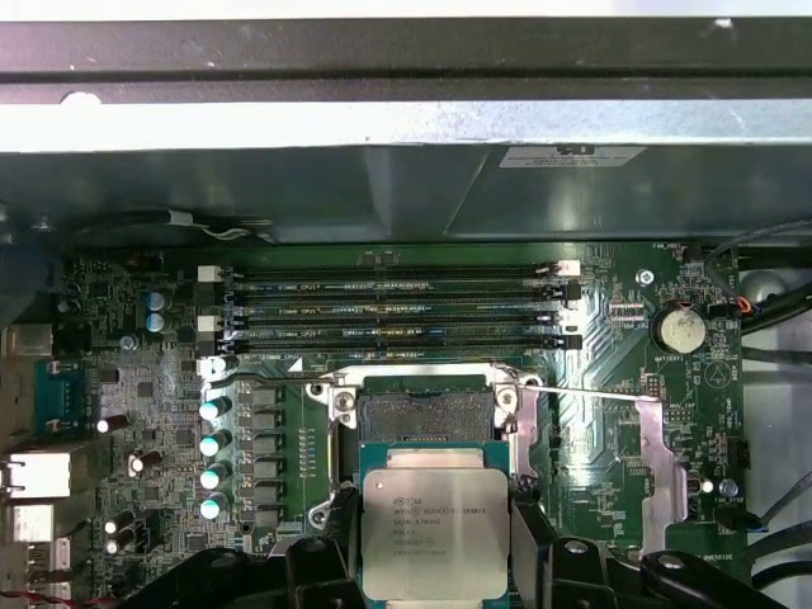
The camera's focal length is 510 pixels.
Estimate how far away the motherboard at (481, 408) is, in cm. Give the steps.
Actual size ≈ 30.6 cm
Edges: (34, 426), (740, 399)
Size in pixels = sqrt((740 - 34)^2 + (426 - 399)^2) = 707 px
Depth = focal length * actual size / size in pixels = 510 * 30.6 / 707 = 22.1 cm
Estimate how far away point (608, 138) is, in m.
0.07
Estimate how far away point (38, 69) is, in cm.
7.1
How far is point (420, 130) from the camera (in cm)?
7.2
